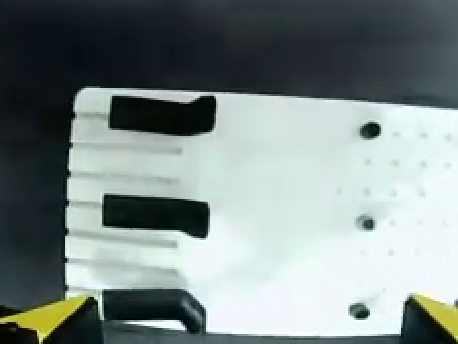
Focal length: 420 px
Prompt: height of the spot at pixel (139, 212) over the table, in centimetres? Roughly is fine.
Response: 3 centimetres

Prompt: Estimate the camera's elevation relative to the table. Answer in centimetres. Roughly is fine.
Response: 27 centimetres

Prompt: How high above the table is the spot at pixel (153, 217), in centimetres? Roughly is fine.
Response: 3 centimetres

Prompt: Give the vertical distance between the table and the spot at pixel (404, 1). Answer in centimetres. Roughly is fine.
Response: 0 centimetres

